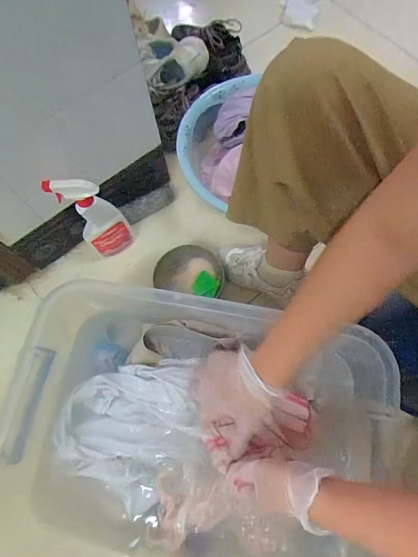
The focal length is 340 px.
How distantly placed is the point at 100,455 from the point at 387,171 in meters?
0.552

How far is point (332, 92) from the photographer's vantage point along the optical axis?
38.0 centimetres

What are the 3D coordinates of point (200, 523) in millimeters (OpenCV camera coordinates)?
(-11, 321, 451)

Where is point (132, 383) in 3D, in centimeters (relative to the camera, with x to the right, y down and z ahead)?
(-11.0, 15.1, 49.7)

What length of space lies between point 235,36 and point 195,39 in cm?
15.7

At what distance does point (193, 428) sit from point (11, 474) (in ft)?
0.794

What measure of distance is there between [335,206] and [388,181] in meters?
0.203

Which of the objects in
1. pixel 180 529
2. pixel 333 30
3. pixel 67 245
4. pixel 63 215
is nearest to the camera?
pixel 180 529

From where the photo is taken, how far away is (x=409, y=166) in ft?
0.893

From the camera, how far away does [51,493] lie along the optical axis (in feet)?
1.506

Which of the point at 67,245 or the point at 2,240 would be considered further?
the point at 67,245

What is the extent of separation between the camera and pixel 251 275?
682 millimetres

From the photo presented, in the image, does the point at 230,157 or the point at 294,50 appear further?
the point at 230,157

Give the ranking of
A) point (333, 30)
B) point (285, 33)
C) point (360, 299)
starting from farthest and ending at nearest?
1. point (333, 30)
2. point (285, 33)
3. point (360, 299)

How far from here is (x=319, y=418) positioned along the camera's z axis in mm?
496

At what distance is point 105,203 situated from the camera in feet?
2.155

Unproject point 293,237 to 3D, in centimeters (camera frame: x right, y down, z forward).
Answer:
(13.1, -6.3, 53.1)

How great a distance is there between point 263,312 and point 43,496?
14.87 inches

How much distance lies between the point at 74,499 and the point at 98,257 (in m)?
0.480

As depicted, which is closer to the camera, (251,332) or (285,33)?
(251,332)

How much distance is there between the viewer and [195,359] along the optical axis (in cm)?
51.3

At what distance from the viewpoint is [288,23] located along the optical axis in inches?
39.83

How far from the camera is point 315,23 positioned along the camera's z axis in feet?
3.590
